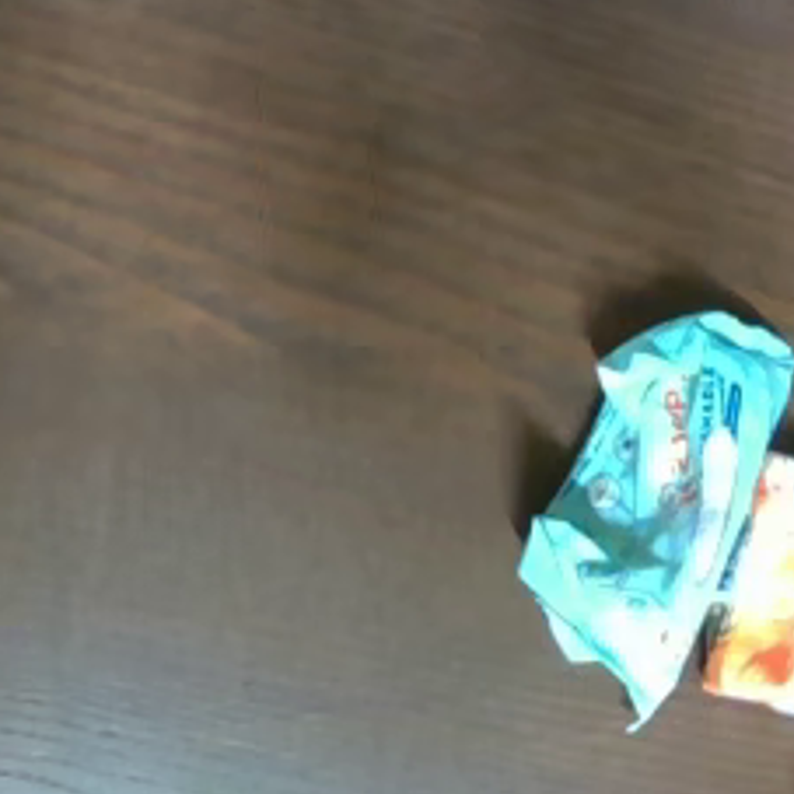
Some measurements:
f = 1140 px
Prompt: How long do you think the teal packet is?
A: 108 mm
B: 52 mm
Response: A

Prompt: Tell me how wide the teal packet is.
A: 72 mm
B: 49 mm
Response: B

